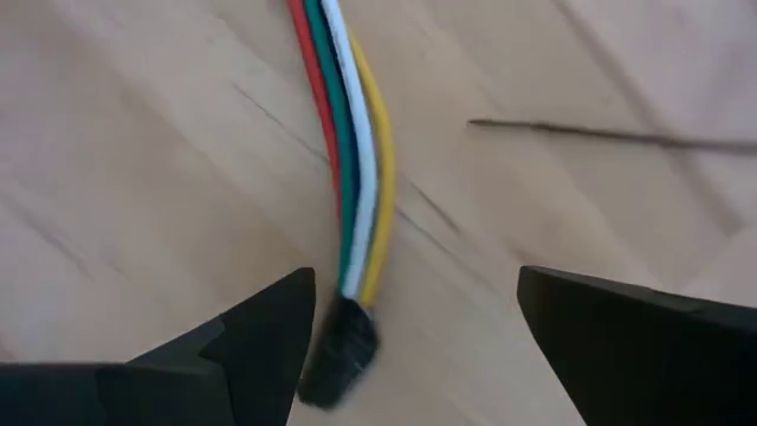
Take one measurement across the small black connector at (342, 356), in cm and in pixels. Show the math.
Physical size ≈ 1.9 cm
Edge pixels: (316, 346), (366, 367)
Size in the image = sqrt((366 - 316)^2 + (367 - 346)^2) = 54 px
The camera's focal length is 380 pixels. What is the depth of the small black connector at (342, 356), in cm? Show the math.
Depth = focal length * physical size / size in the image = 380 * 1.9 / 54 = 13.4 cm
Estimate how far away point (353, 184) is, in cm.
12.9
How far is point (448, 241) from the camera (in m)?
0.138
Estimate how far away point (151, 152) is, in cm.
12.6
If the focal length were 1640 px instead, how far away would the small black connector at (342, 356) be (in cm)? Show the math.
Depth = focal length * physical size / size in the image = 1640 * 1.9 / 54 = 57.7 cm
